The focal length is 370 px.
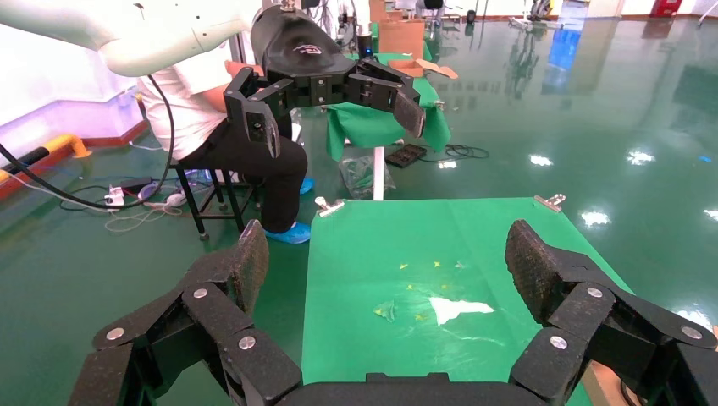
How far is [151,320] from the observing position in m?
0.090

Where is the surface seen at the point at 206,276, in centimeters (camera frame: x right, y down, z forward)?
(-4.5, 2.0, 10.6)

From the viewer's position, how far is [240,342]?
0.080 meters

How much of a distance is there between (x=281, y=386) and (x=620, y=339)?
0.084 meters

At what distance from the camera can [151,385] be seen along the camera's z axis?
0.294 feet

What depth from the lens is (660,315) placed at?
0.299ft

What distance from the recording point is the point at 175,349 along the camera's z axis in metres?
0.093

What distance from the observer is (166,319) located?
9.4 centimetres

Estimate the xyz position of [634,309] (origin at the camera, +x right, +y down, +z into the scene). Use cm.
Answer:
(6.9, 2.6, 9.3)

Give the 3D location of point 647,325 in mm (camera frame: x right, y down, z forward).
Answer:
(70, 29, 89)

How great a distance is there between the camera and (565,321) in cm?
8.6

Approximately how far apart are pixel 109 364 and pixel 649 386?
12.5 cm

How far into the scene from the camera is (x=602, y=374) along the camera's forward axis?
0.523 meters

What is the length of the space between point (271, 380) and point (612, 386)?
0.613 m

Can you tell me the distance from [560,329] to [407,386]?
0.040 meters

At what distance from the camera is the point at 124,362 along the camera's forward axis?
7.7 cm
